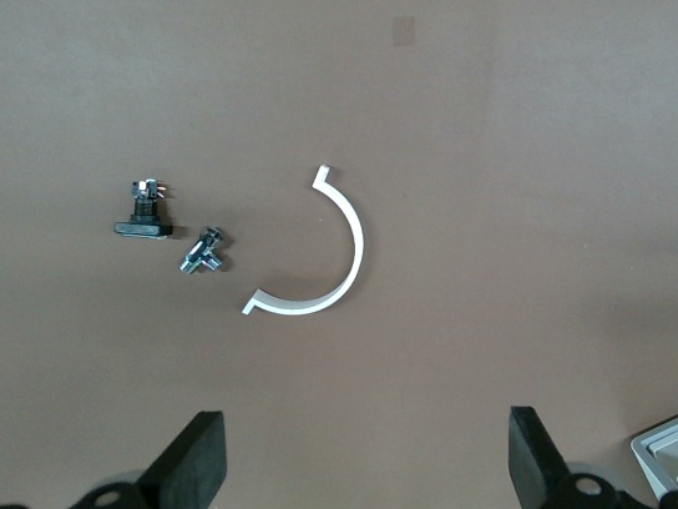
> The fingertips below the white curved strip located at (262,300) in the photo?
yes
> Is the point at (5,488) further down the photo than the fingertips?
yes
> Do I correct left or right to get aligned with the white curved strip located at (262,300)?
left
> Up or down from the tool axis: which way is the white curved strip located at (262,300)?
down
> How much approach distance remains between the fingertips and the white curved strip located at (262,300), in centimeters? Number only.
40.0
